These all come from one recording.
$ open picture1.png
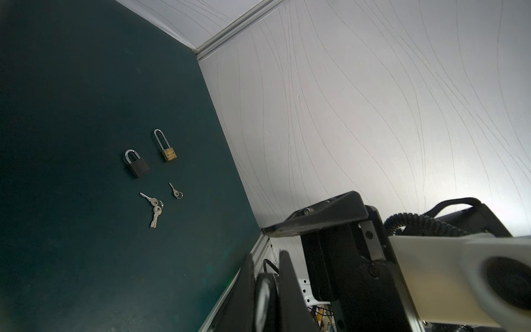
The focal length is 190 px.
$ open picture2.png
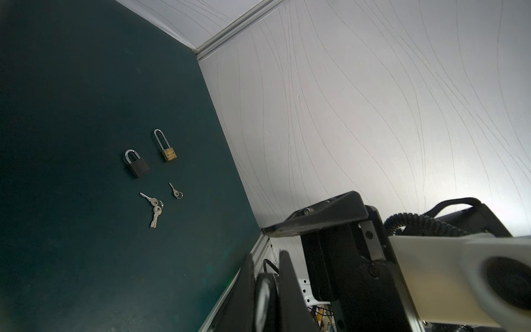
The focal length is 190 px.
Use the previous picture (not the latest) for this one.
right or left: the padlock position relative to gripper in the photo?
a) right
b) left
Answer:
b
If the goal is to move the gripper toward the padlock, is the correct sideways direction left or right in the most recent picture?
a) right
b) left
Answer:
b
